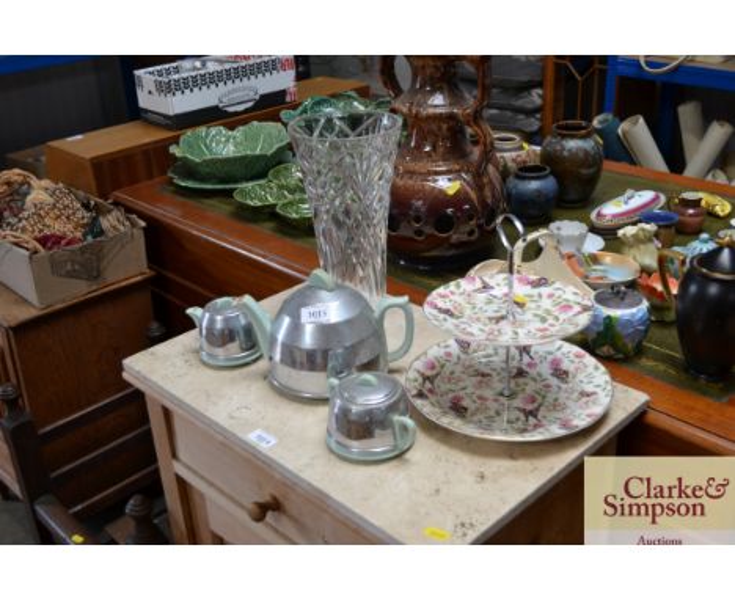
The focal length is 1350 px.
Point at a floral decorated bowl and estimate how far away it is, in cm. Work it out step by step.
Pixel: (508, 313)
Edge pixels: (424, 307), (591, 311)
Size in pixels = sqrt((591 - 424)^2 + (311 - 307)^2) = 167 px
True size: about 20.9 cm
Distance = focal length * true size / size in pixels = 1350 * 20.9 / 167 = 169.0 cm
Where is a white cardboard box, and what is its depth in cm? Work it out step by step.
Pixel: (212, 88)
Edge pixels: (138, 99), (294, 77)
Size in pixels = sqrt((294 - 138)^2 + (99 - 77)^2) = 158 px
True size: about 33.5 cm
Distance = focal length * true size / size in pixels = 1350 * 33.5 / 158 = 286.2 cm
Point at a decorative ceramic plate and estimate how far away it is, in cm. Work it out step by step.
Pixel: (534, 387)
Edge pixels: (405, 387), (611, 395)
Size in pixels = sqrt((611 - 405)^2 + (395 - 387)^2) = 206 px
True size: about 26.7 cm
Distance = focal length * true size / size in pixels = 1350 * 26.7 / 206 = 175.0 cm
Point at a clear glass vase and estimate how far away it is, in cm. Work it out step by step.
Pixel: (349, 192)
Edge pixels: (341, 115), (371, 303)
Size in pixels = sqrt((371 - 341)^2 + (303 - 115)^2) = 190 px
True size: about 26.5 cm
Distance = focal length * true size / size in pixels = 1350 * 26.5 / 190 = 188.3 cm
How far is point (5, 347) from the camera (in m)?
2.394
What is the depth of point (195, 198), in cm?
265.1
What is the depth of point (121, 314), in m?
2.539
